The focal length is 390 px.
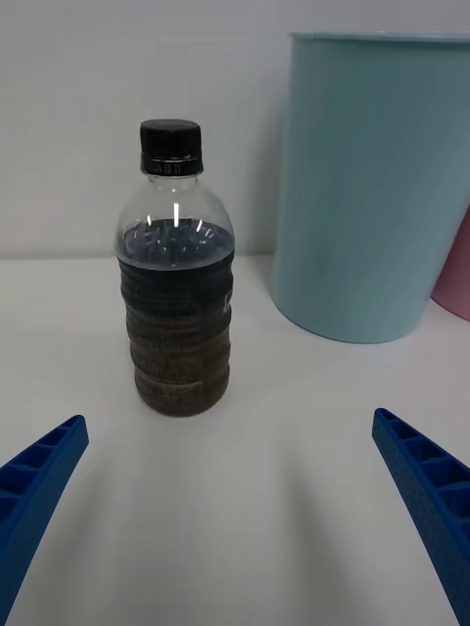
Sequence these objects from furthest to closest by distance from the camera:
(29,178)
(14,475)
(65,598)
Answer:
(29,178), (65,598), (14,475)

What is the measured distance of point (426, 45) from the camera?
20.8 cm

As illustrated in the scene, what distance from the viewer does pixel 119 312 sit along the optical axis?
36.9 cm

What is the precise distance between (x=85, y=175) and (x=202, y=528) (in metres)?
0.36

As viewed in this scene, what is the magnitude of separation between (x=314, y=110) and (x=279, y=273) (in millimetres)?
144

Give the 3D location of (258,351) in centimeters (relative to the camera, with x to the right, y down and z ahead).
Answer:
(2.1, 3.1, 32.9)

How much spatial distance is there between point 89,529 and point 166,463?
54 mm

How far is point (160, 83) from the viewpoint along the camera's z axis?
1.173 ft

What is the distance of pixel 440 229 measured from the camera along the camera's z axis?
0.28 meters

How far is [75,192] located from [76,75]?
11.0cm

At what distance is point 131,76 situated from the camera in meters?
0.35

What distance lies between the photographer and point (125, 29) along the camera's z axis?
0.33m

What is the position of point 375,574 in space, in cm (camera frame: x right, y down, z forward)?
(6.8, 12.5, 18.4)

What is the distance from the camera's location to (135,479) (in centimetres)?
22.5

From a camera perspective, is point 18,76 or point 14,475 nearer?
point 14,475

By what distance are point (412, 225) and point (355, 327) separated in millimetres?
96

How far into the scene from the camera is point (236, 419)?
0.27 meters

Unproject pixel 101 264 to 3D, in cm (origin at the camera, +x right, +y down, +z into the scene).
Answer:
(-15.3, -5.8, 44.3)

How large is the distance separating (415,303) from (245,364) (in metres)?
0.15

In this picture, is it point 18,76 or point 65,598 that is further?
point 18,76

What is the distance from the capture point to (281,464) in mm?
237

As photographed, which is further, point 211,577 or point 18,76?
point 18,76

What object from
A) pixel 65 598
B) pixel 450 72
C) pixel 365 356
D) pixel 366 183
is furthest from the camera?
pixel 365 356
